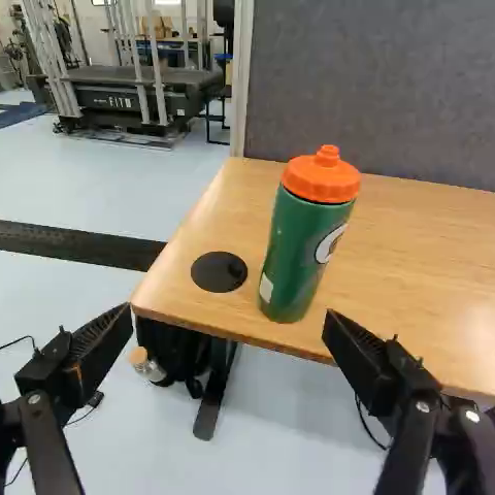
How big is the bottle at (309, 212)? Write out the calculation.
Physical size: about 20.3 cm
Opposite edges: (269, 318), (335, 145)
Size in pixels = sqrt((335 - 269)^2 + (318 - 145)^2) = 185 px
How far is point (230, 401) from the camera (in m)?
0.83
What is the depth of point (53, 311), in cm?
112.2
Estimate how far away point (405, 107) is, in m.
0.58
